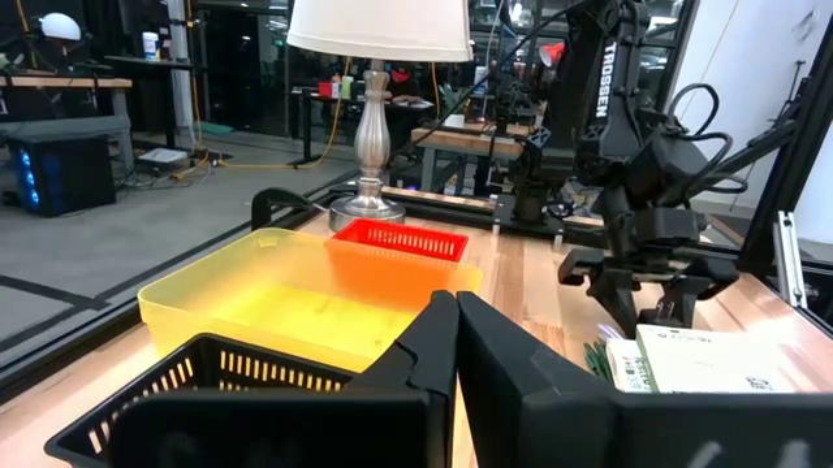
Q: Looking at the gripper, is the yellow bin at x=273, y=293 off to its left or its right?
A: left
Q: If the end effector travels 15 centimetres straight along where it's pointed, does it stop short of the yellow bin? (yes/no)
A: yes
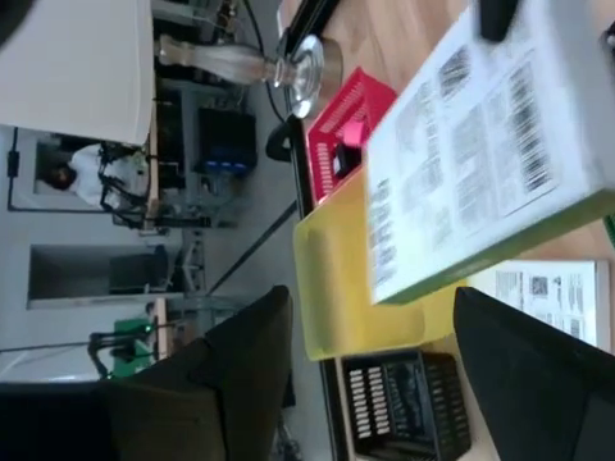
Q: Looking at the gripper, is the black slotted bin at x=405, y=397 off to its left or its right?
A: right
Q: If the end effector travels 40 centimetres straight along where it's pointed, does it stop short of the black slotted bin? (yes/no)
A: no
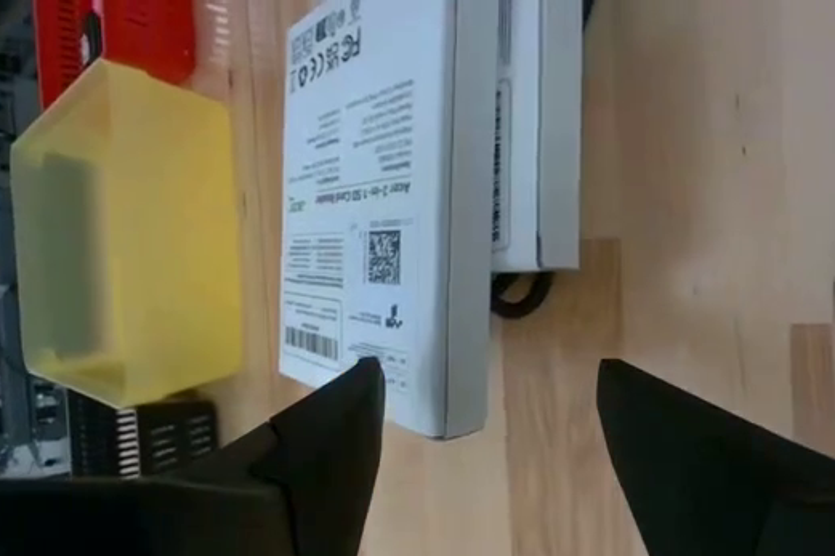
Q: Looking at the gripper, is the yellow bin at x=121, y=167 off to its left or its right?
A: left
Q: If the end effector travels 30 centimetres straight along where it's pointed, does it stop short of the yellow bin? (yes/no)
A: no
